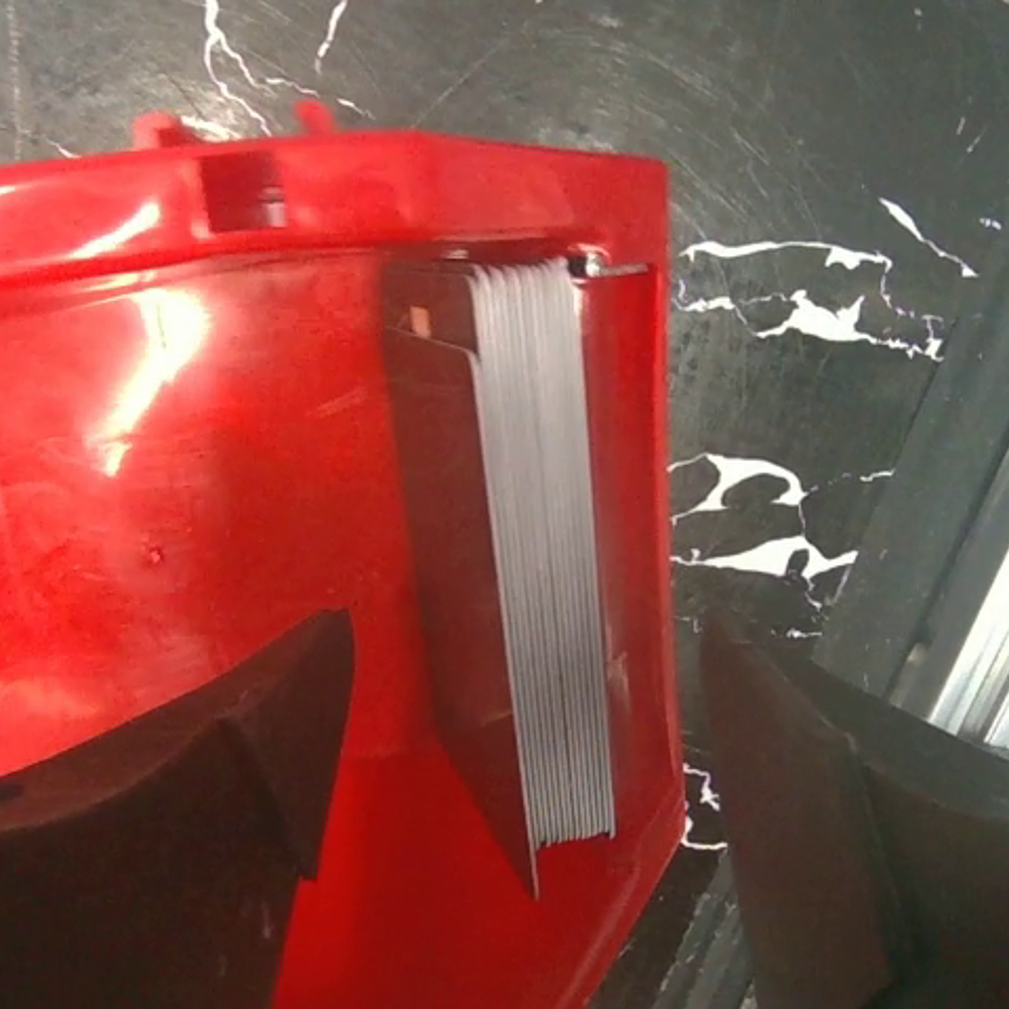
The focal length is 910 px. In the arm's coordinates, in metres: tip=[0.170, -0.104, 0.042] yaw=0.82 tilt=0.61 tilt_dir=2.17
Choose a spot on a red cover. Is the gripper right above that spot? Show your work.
Red cover: pixel (26, 478)
Spot straight below the gripper: (489, 621)
Error right in the picture ≈ -0.076 m
Error up in the picture ≈ 0.022 m
Picture right, in the arm's axes = (cos(yaw), sin(yaw)) = (cos(0.82), sin(0.82)) = (0.682, 0.731)
Picture up, in the arm's axes = (-sin(yaw), cos(yaw)) = (-0.731, 0.682)
Move = error right · picture right + error up · picture up = -0.076 · (0.682, 0.731) + 0.022 · (-0.731, 0.682) = (-0.068, -0.041) m
New position = tip + move = (0.170, -0.104) + (-0.068, -0.041) = (0.102, -0.145) m
Distance to move = √((-0.068)² + (-0.041)²) = 0.079 m
Lined up (within 0.02 m)? 0.079 ≥ 0.02, so no
